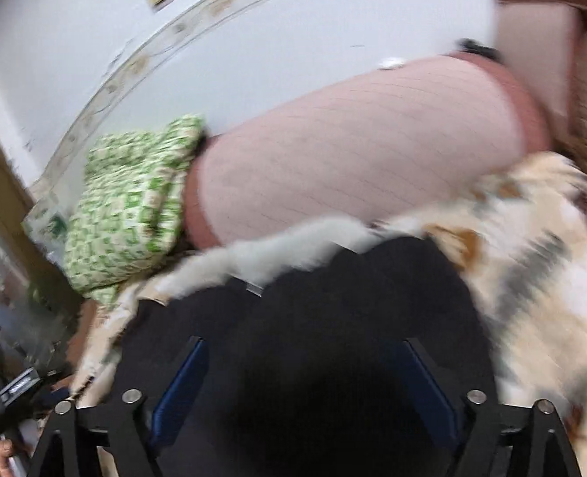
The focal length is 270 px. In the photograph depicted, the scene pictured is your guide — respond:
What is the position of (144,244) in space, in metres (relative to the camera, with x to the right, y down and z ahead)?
(-0.290, 0.006, 0.470)

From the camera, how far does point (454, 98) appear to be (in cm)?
37.3

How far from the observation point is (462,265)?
0.295 metres

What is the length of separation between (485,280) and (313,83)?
593 millimetres

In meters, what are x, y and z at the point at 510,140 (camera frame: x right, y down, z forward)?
(0.388, -0.191, 0.349)

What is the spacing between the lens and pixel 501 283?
0.801ft

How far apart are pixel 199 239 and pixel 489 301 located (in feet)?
1.792

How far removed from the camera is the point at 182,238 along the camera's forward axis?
58.7cm

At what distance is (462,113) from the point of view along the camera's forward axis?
0.367 meters

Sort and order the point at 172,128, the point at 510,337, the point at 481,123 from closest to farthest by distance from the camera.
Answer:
the point at 510,337 < the point at 481,123 < the point at 172,128

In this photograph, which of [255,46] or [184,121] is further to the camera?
[184,121]

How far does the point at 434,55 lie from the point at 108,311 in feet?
3.651

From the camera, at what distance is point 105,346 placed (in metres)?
0.513

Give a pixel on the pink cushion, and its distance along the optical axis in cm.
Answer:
(361, 155), 42.8 cm

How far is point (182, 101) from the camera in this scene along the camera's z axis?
0.656 metres

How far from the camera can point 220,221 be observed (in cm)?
53.1

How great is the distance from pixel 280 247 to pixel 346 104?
29.9cm

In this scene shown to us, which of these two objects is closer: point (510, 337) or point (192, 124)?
point (510, 337)
